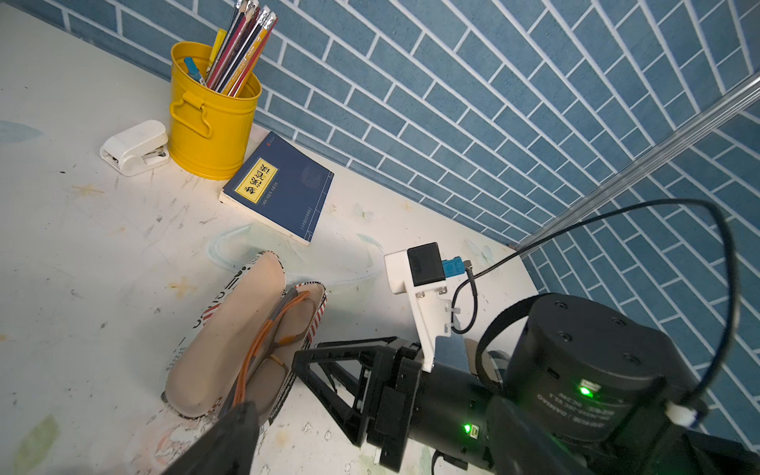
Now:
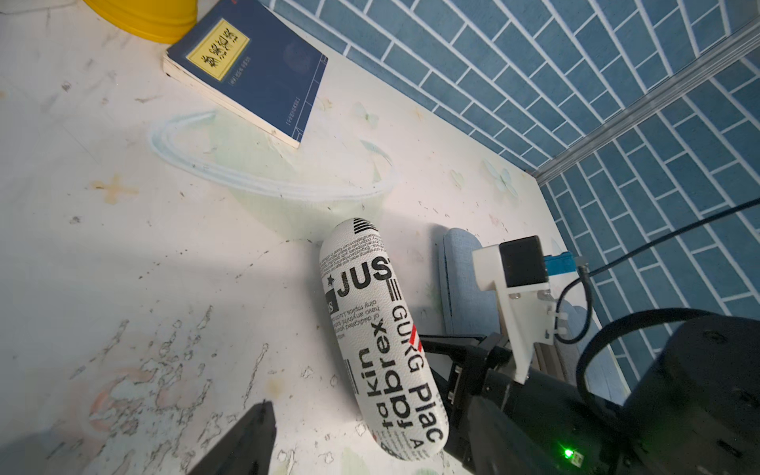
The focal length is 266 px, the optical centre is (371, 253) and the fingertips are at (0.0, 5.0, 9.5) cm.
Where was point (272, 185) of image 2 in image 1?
[288, 276]
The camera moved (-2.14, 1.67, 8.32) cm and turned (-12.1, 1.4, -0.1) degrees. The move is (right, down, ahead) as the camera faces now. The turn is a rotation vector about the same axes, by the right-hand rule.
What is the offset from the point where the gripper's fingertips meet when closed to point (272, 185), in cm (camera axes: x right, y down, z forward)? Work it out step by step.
Same point in image 1: (288, 276)
Lens distortion: small, but non-square pixels can throw off triangulation
Depth ≈ 25.6 cm
Right of the camera ≈ -9.5 cm
Down from the camera ≈ -6.2 cm
Offset = (right, down, depth) - fingertips = (-9.5, -6.2, 25.6) - (0.0, 5.0, 9.5) = (-9.5, -11.2, 16.1) cm
If I closed now, would that point be between the fingertips? no
